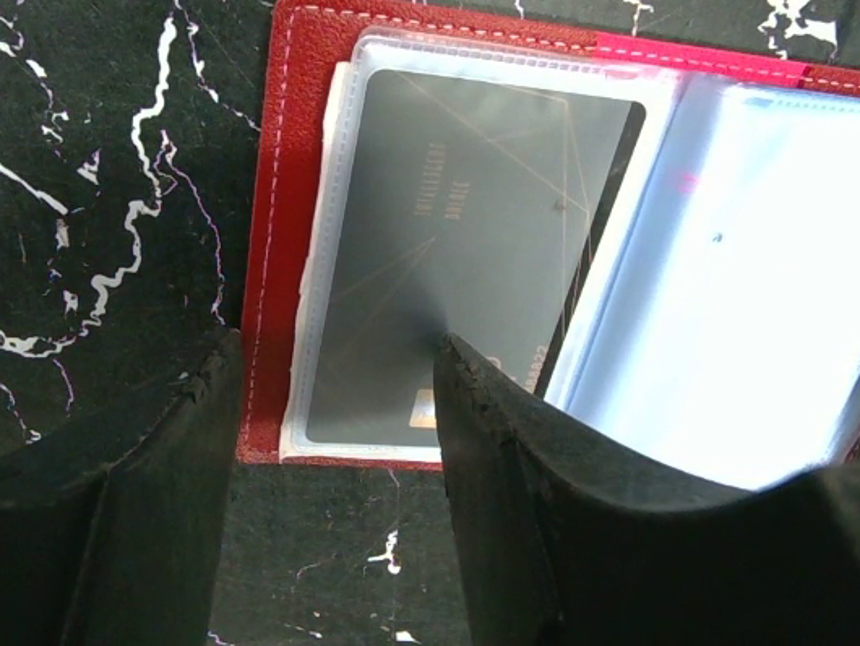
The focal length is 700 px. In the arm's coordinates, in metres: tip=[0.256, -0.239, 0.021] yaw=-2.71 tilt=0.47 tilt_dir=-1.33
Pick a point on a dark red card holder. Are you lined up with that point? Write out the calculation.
Dark red card holder: pixel (322, 17)
Going straight down, the gripper lands at: (334, 346)
Error right in the picture ~ -0.002 m
Error up in the picture ~ 0.067 m
Picture right, in the arm's axes = (cos(yaw), sin(yaw)) = (cos(-2.71), sin(-2.71)) = (-0.908, -0.418)
Picture up, in the arm's axes = (-sin(yaw), cos(yaw)) = (0.418, -0.908)
Move = error right * picture right + error up * picture up = -0.002 * (-0.908, -0.418) + 0.067 * (0.418, -0.908) = (0.030, -0.060) m
Target = tip + move = (0.256, -0.239) + (0.030, -0.060) = (0.286, -0.299) m
Distance to move = sqrt(0.030**2 + (-0.060)**2) = 0.067 m
Lined up (within 0.02 m)? 0.067 >= 0.02, so no
